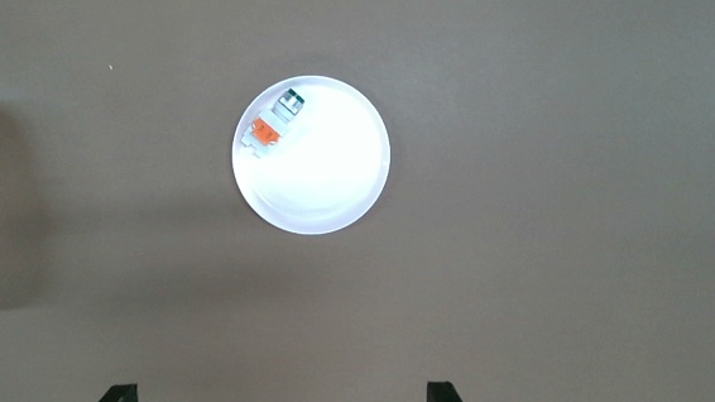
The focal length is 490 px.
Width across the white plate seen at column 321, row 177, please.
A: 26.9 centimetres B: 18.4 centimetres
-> B: 18.4 centimetres
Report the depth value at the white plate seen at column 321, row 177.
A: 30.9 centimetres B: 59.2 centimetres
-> B: 59.2 centimetres
